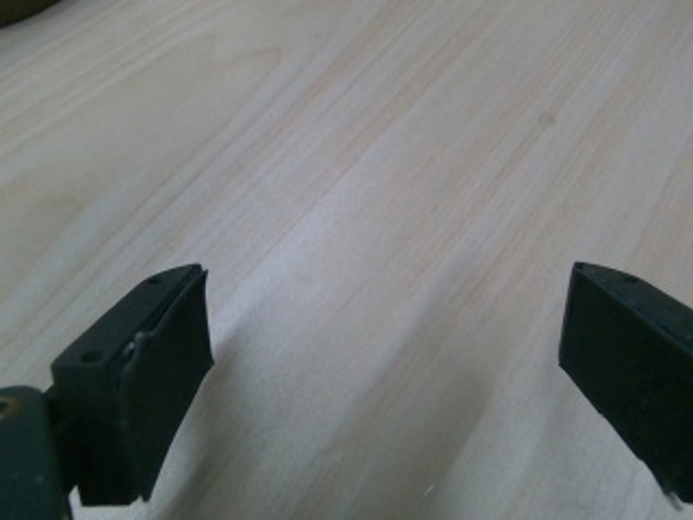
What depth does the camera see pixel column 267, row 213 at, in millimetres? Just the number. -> 131
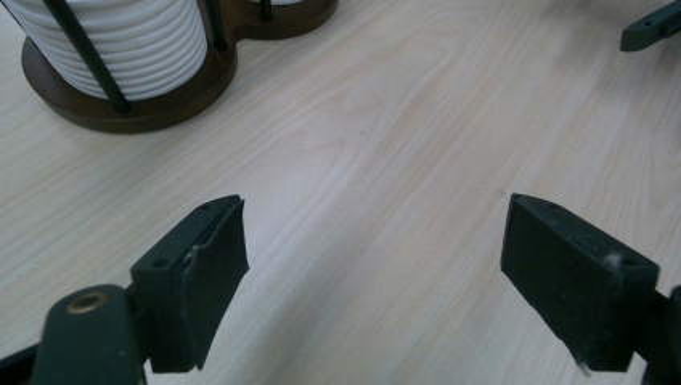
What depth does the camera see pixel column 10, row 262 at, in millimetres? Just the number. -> 145
